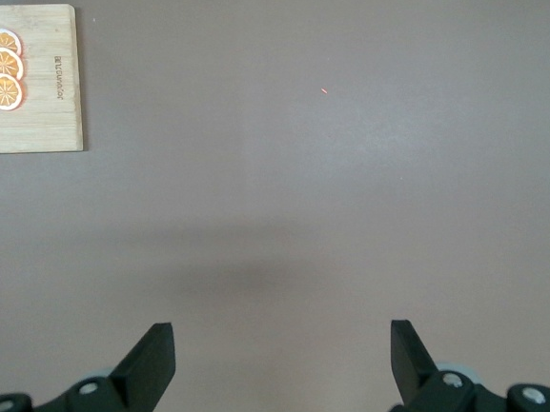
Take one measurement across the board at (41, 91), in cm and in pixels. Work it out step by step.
True size ≈ 23.7 cm
Opposite edges: (41, 5), (41, 151)
Size in pixels = 151 - 5 = 146 px
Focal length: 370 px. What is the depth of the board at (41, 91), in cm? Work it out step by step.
Distance = focal length · true size / size in pixels = 370 · 23.7 / 146 = 60.1 cm
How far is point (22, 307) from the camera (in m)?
0.646
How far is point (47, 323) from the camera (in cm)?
64.8
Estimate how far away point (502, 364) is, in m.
0.645
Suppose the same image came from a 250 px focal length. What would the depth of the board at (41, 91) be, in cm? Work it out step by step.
Distance = focal length · true size / size in pixels = 250 · 23.7 / 146 = 40.6 cm
